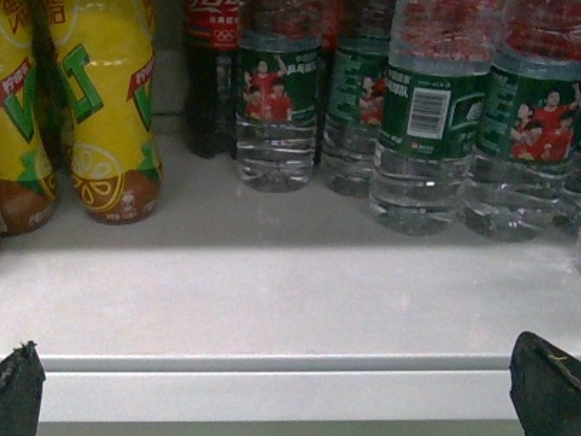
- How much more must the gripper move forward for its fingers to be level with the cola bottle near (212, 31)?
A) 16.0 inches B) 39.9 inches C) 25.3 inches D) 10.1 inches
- A) 16.0 inches
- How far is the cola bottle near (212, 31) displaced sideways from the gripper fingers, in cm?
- Left 1.3 centimeters.
